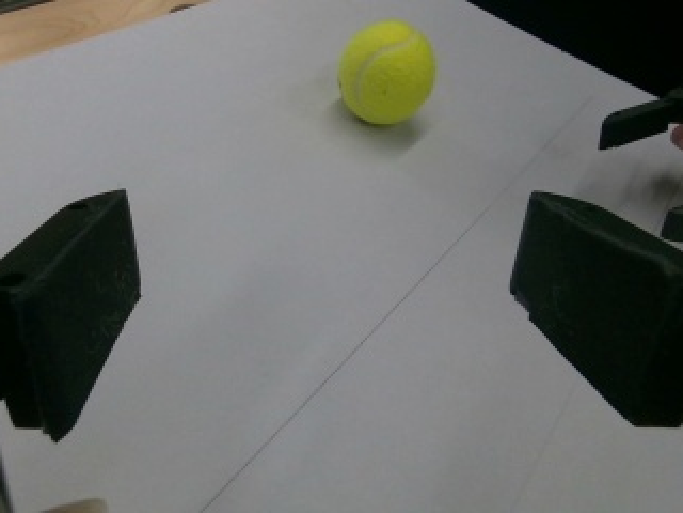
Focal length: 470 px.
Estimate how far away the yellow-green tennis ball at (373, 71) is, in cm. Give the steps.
True span: about 6.1 cm
Endpoints: (340, 71), (434, 71)
Apparent span = 434 - 340 = 94 px
Depth = focal length * true span / apparent span = 470 * 6.1 / 94 = 30.5 cm
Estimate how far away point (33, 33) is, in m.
0.38
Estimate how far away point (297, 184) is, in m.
0.29
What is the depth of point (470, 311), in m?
0.25
